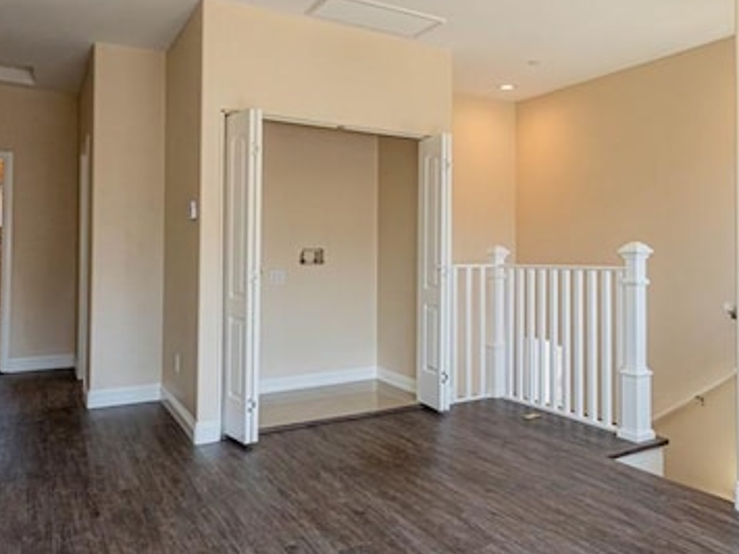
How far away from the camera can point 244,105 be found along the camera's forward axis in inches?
178

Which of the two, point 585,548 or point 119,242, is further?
point 119,242

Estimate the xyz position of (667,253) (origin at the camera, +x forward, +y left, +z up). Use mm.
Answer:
(5217, -2494, 194)

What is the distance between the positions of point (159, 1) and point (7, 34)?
5.42ft

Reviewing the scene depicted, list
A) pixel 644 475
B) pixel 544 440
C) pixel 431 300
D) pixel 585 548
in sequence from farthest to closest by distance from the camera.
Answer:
pixel 431 300, pixel 544 440, pixel 644 475, pixel 585 548

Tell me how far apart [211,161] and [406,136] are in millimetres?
1453

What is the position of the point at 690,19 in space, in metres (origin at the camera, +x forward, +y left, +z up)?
(4.24, -2.24, 1.80)

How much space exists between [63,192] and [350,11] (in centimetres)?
424

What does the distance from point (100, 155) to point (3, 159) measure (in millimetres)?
2118

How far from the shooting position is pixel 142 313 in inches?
229

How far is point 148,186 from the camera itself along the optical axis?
5.78 m

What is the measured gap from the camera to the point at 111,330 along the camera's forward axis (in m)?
5.70

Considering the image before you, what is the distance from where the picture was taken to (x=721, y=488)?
16.3 feet

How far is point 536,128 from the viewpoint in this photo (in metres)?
6.78

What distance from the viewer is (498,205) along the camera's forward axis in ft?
22.9

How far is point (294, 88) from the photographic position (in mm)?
4639

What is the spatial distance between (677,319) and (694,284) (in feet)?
1.15

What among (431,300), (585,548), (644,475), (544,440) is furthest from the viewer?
(431,300)

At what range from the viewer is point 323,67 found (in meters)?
4.72

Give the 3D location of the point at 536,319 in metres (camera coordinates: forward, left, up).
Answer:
(5.15, -1.33, -0.34)

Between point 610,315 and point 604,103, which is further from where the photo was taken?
point 604,103

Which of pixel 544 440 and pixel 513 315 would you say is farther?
pixel 513 315

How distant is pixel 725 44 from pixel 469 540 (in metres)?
4.09
